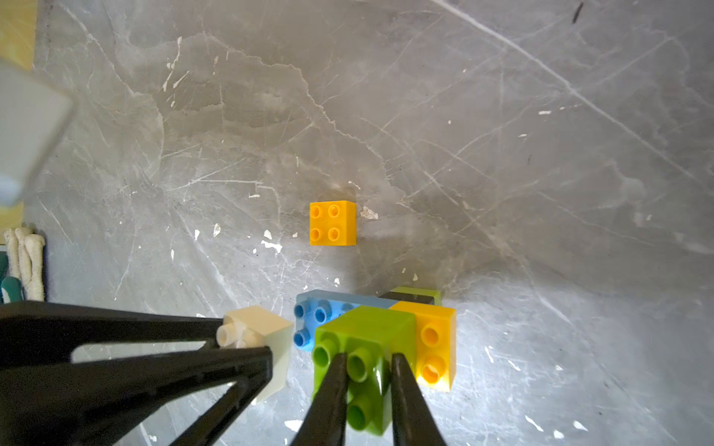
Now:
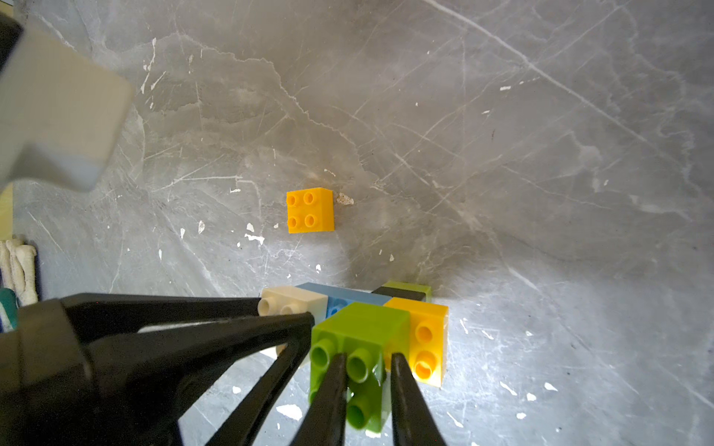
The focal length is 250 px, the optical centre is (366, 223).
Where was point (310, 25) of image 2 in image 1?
[342, 34]
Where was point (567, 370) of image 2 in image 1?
[599, 410]
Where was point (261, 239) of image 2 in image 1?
[279, 247]
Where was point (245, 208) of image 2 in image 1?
[263, 214]
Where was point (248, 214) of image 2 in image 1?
[267, 221]
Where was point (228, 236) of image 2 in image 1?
[244, 241]
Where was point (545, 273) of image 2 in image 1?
[579, 306]
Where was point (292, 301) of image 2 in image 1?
moved
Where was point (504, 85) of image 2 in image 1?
[543, 109]
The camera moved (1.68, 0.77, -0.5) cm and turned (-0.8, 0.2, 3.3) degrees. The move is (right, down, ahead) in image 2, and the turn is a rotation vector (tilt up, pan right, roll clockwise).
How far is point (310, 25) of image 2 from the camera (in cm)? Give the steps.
Match in image 1: (342, 34)
Lens distortion: small, but non-square pixels can throw off triangulation
Depth ≈ 19.7 cm
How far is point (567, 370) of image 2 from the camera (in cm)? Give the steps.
Match in image 1: (599, 410)
Lens distortion: small, but non-square pixels can throw off triangulation
Depth ≈ 14.5 cm
